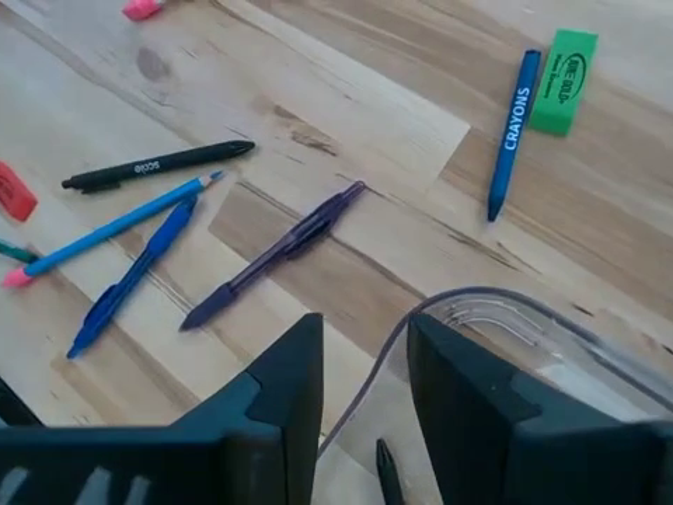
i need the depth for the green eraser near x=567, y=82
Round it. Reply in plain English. The range from the camera to the green eraser near x=567, y=82 is 22 cm.
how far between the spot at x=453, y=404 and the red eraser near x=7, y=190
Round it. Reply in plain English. The vector from the spot at x=453, y=404 to the red eraser near x=7, y=190 has a length of 38 cm.
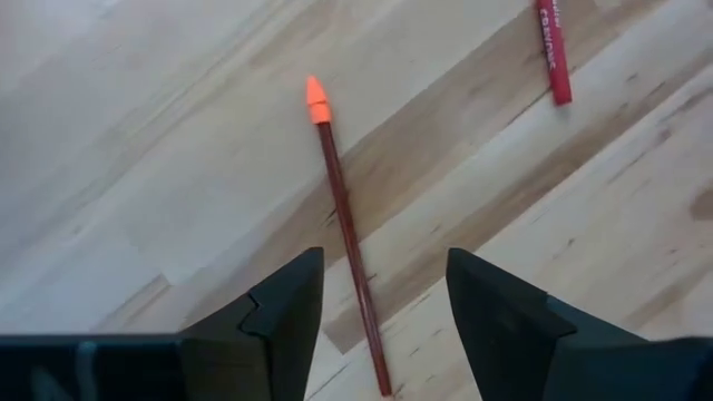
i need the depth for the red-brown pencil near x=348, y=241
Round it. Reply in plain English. The range from the camera to the red-brown pencil near x=348, y=241 is 20 cm.
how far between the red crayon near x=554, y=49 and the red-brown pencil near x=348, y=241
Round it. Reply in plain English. The vector from the red crayon near x=554, y=49 to the red-brown pencil near x=348, y=241 has a length of 15 cm.
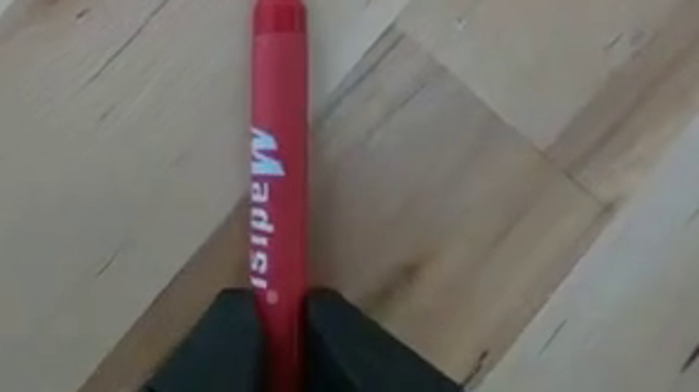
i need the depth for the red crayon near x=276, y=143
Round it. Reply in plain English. The range from the camera to the red crayon near x=276, y=143 is 9 cm.
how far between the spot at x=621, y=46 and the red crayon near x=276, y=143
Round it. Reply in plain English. The vector from the spot at x=621, y=46 to the red crayon near x=276, y=143 has a length of 5 cm.
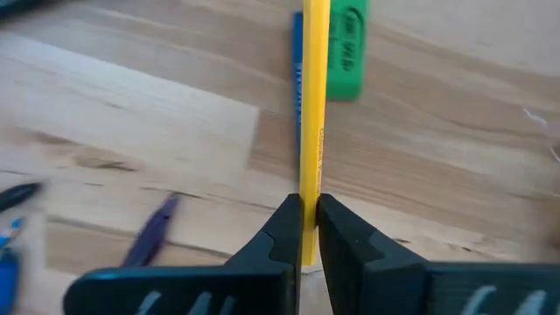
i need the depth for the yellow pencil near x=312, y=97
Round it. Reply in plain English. The range from the camera to the yellow pencil near x=312, y=97 is 9 cm.
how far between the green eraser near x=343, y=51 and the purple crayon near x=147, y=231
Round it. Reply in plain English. The vector from the green eraser near x=343, y=51 to the purple crayon near x=147, y=231 has a length of 14 cm.
